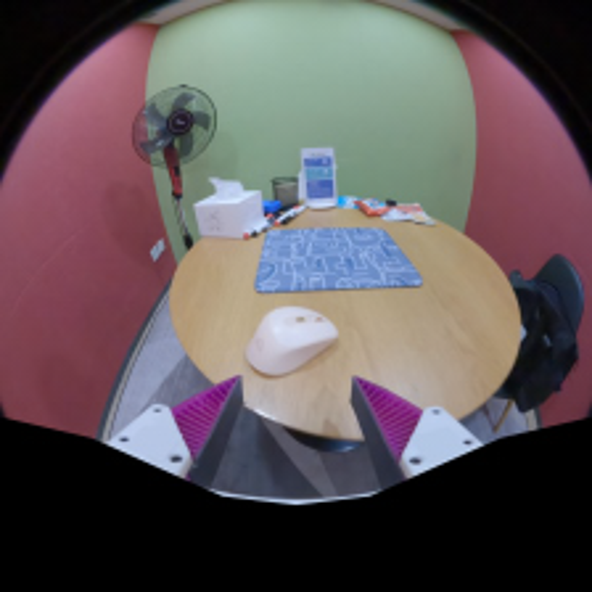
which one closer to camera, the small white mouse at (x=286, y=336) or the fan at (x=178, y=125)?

the small white mouse

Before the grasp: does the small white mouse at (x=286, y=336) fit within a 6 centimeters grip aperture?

nope

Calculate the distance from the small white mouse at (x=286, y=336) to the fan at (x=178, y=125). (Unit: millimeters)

~1040 millimeters

